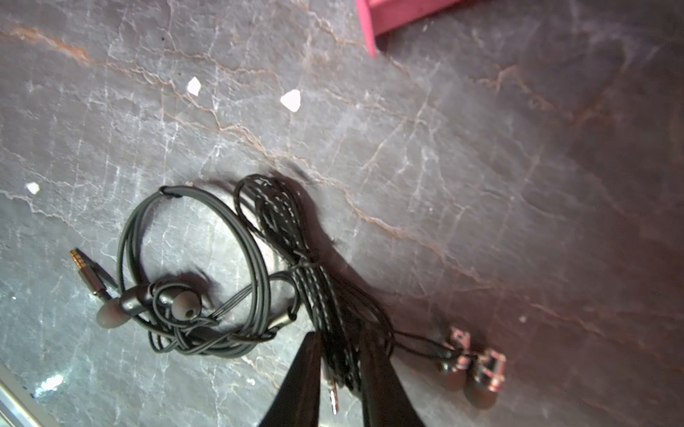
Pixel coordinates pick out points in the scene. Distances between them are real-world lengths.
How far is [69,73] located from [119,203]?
68mm

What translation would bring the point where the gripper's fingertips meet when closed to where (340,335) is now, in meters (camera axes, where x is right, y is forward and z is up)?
(0.001, 0.002, 0.003)

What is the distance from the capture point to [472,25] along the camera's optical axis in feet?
0.29

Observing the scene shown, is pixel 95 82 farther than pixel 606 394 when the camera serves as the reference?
Yes

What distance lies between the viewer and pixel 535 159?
0.09 metres

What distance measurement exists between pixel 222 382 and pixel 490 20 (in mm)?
192

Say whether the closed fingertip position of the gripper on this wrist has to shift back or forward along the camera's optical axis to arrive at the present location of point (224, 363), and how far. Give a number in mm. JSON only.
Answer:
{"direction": "forward", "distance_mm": 28}

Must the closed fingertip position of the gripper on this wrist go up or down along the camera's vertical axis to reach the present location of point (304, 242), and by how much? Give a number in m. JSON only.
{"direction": "up", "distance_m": 0.038}

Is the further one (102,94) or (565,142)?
(102,94)

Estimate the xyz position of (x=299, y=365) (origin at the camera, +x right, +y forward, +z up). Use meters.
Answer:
(-0.012, 0.075, -0.046)

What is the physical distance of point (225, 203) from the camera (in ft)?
0.34

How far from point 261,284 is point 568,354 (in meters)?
0.12

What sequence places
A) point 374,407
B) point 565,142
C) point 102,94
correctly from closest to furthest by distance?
1. point 374,407
2. point 565,142
3. point 102,94

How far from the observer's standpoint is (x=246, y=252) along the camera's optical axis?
10.1 centimetres

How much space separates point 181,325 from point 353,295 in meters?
0.08

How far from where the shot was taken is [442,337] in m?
0.10

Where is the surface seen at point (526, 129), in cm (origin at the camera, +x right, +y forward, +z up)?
(7.0, 8.9, 2.8)

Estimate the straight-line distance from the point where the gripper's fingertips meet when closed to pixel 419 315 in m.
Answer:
0.04

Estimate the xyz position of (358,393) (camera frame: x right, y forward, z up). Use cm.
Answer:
(1.0, 10.9, -7.8)

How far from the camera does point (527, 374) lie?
0.319 ft

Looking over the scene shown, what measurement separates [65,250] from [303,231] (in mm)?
145

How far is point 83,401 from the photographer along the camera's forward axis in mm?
144

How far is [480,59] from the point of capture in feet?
0.29

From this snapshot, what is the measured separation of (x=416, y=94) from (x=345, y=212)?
5.3 cm

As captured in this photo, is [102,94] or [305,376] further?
[102,94]

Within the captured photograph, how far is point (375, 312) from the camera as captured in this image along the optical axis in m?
0.10

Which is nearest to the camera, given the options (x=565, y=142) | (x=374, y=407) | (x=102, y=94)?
(x=374, y=407)
